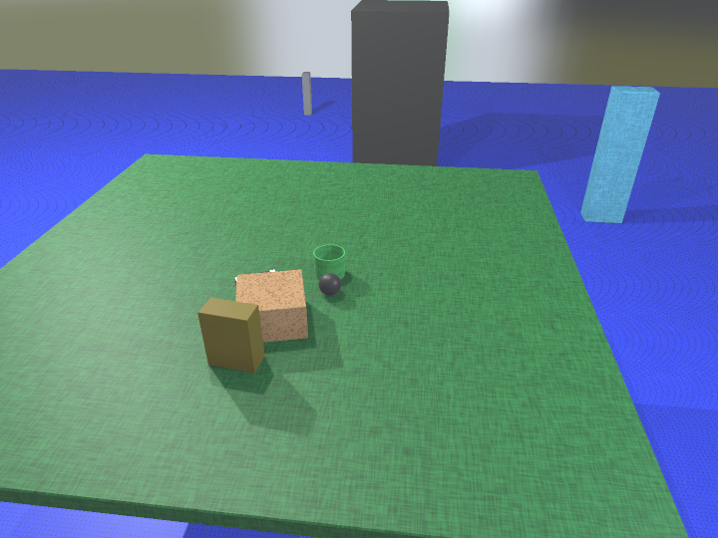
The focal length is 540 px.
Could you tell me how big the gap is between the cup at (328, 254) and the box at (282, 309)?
6.6cm
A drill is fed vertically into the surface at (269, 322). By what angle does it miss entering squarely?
90 deg
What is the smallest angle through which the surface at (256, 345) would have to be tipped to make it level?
90 deg
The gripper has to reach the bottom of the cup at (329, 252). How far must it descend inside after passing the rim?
4.8cm
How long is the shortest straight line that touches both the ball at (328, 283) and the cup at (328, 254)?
1.5cm
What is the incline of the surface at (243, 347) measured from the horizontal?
90 deg
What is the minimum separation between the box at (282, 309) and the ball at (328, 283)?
3.1cm
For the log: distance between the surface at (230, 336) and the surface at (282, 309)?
10.1cm
